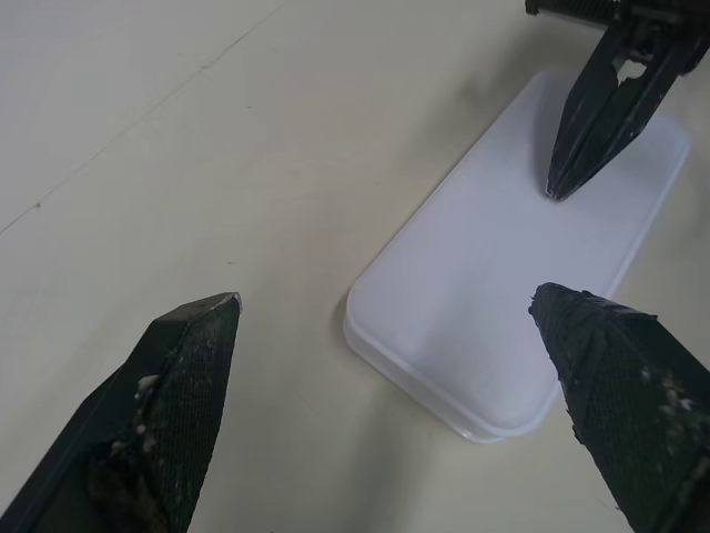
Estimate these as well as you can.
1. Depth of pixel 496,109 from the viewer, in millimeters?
246 millimeters.
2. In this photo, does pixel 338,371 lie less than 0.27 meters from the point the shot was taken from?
Yes.
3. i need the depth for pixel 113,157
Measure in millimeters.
228 millimeters.
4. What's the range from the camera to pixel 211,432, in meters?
0.083 meters.
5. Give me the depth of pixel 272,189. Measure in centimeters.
22.0 centimeters.
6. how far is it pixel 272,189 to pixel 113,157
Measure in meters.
0.088 meters.
